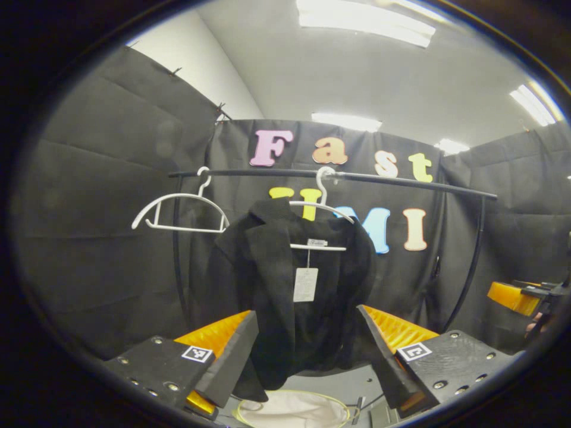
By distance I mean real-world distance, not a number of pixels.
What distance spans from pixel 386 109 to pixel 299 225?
3.143 m

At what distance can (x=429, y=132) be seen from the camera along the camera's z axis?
2377 mm

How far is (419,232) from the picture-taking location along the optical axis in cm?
99.6

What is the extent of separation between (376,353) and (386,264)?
3.775 ft

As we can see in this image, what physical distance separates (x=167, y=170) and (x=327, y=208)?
39.78 inches

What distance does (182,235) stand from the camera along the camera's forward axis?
106.9 cm

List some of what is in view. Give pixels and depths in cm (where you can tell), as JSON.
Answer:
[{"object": "black rail", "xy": [340, 176], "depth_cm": 40.6}, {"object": "white hanger", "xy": [322, 204]}]

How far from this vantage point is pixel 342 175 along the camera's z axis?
0.404 metres

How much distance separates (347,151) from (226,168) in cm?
88.4

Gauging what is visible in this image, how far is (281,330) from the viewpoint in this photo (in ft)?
0.921

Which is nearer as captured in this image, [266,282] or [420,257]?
[266,282]

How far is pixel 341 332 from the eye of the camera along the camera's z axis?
1.422 feet

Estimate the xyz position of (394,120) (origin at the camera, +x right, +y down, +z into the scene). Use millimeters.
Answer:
(1834, -1856, 2514)

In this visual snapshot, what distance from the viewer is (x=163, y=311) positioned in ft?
2.562

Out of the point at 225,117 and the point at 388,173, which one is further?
the point at 225,117

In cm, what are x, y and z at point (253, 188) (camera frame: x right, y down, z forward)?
(-21.8, -19.5, 124.4)

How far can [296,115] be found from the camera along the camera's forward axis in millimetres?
3148
